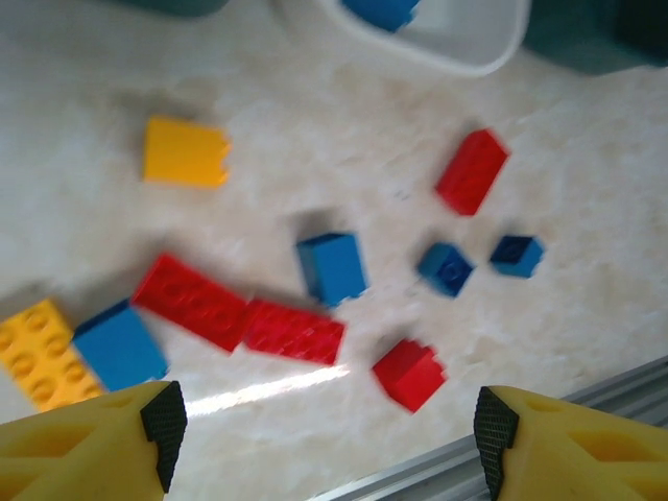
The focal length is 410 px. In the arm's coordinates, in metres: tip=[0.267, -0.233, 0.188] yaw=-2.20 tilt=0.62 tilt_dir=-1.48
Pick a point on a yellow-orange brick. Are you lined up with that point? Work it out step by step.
Yellow-orange brick: pixel (45, 365)
Where the gripper would land if lowered straight down: (197, 299)
Gap right in the image ≈ -0.075 m
Gap up in the image ≈ -0.028 m
Image right, in the arm's axes = (cos(yaw), sin(yaw)) = (cos(-2.20), sin(-2.20)) = (-0.589, -0.808)
Image up, in the arm's axes = (-sin(yaw), cos(yaw)) = (0.808, -0.589)
Move = gap right * image right + gap up * image up = -0.075 * (-0.589, -0.808) + (-0.028) * (0.808, -0.589) = (0.022, 0.077) m
Goal = tip + move = (0.267, -0.233) + (0.022, 0.077) = (0.289, -0.156) m
Length of the move = sqrt(0.022^2 + 0.077^2) = 0.080 m
Lined up (within 0.02 m)? 0.080 >= 0.02, so no
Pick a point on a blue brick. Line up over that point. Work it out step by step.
Blue brick: pixel (112, 341)
Where the gripper would land if lowered straight down: (197, 299)
Gap right in the image ≈ -0.045 m
Gap up in the image ≈ -0.017 m
Image right, in the arm's axes = (cos(yaw), sin(yaw)) = (cos(-2.20), sin(-2.20)) = (-0.589, -0.808)
Image up, in the arm's axes = (-sin(yaw), cos(yaw)) = (0.808, -0.589)
Move = gap right * image right + gap up * image up = -0.045 * (-0.589, -0.808) + (-0.017) * (0.808, -0.589) = (0.013, 0.046) m
Goal = tip + move = (0.267, -0.233) + (0.013, 0.046) = (0.280, -0.187) m
Length of the move = sqrt(0.013^2 + 0.046^2) = 0.048 m
Already lined up (within 0.02 m)? 0.048 >= 0.02, so no
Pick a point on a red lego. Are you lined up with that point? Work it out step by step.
Red lego: pixel (470, 176)
Where the gripper would land if lowered straight down: (197, 299)
Gap right in the image ≈ 0.202 m
Gap up in the image ≈ 0.081 m
Image right, in the arm's axes = (cos(yaw), sin(yaw)) = (cos(-2.20), sin(-2.20)) = (-0.589, -0.808)
Image up, in the arm's axes = (-sin(yaw), cos(yaw)) = (0.808, -0.589)
Move = gap right * image right + gap up * image up = 0.202 * (-0.589, -0.808) + 0.081 * (0.808, -0.589) = (-0.054, -0.211) m
Goal = tip + move = (0.267, -0.233) + (-0.054, -0.211) = (0.213, -0.444) m
Length of the move = sqrt((-0.054)^2 + (-0.211)^2) = 0.218 m
Lined up (within 0.02 m)? 0.218 >= 0.02, so no
